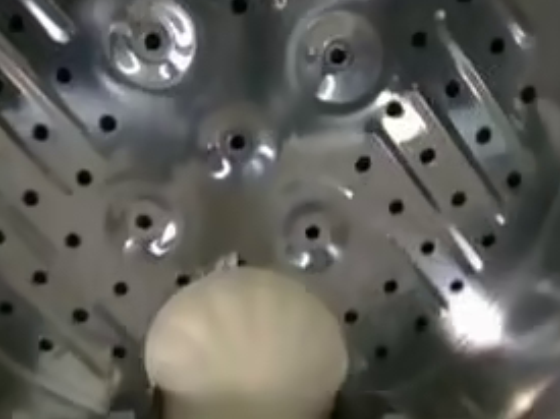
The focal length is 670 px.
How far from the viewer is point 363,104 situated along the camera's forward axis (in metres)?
0.27

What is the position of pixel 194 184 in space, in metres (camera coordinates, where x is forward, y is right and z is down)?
(0.276, -0.036, -0.010)

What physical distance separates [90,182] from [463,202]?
0.517 feet

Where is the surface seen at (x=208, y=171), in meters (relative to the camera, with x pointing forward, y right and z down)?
(0.276, -0.030, -0.015)

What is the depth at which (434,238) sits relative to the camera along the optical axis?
0.29 meters

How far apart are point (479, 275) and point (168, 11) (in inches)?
6.76

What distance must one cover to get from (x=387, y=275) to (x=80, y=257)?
134 mm

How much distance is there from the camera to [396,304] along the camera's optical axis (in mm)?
300

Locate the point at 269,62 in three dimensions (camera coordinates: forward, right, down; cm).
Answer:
(26.6, -0.5, -5.8)

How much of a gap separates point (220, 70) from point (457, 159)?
104 millimetres

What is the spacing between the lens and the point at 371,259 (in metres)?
0.29

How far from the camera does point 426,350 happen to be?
12.04 inches

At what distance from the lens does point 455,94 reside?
0.28 m

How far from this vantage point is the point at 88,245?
28.0cm

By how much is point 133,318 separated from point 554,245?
0.596ft

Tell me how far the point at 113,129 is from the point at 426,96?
0.13 meters

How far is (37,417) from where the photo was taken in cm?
26.5

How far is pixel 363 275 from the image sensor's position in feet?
0.96
